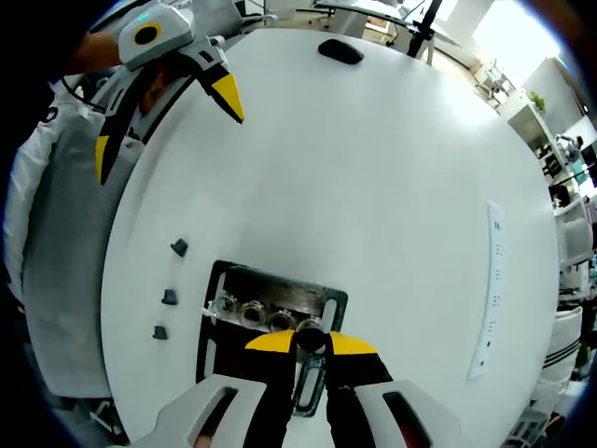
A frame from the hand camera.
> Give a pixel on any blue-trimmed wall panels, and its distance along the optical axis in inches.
No blue-trimmed wall panels in this image.
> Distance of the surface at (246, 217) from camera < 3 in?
No.
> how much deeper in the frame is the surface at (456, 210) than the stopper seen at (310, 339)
4.7 in.
